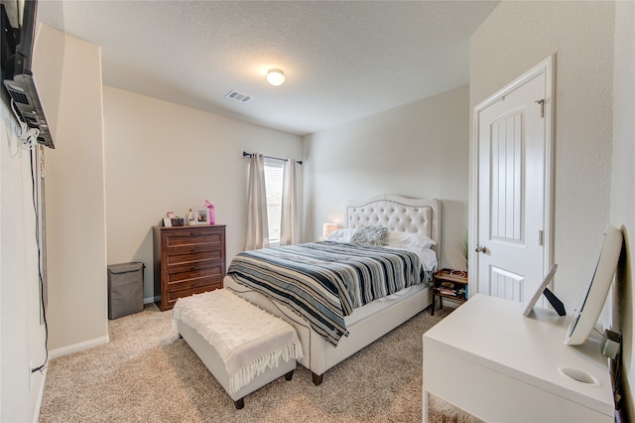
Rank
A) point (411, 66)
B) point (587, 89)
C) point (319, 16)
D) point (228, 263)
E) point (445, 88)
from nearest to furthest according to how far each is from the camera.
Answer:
point (587, 89) → point (319, 16) → point (411, 66) → point (445, 88) → point (228, 263)

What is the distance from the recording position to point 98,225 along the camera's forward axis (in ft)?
7.85

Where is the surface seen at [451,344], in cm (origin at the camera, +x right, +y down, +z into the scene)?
(52, 51, 98)

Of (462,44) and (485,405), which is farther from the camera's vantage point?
(462,44)

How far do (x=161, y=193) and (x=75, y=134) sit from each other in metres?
1.39

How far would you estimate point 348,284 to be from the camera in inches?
82.4

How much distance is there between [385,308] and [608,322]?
1572mm

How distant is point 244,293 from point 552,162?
2.60m

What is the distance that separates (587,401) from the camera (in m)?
0.71

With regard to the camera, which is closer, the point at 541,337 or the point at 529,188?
the point at 541,337

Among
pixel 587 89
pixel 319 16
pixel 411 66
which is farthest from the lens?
pixel 411 66

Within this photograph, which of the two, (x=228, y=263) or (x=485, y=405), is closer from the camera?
(x=485, y=405)

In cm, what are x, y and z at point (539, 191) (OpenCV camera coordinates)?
(135, -12, 154)

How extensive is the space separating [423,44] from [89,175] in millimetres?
3315

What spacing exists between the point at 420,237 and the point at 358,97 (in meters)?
2.08

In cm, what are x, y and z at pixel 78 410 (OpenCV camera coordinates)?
(-152, 127, 161)

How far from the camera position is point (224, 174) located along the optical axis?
423cm

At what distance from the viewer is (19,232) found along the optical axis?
4.01 feet

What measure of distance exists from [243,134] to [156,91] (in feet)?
4.61

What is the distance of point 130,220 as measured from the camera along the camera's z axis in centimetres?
337

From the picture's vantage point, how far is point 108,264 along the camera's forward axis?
3191mm

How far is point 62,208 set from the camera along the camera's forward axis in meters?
2.22

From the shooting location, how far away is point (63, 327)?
2.24 m
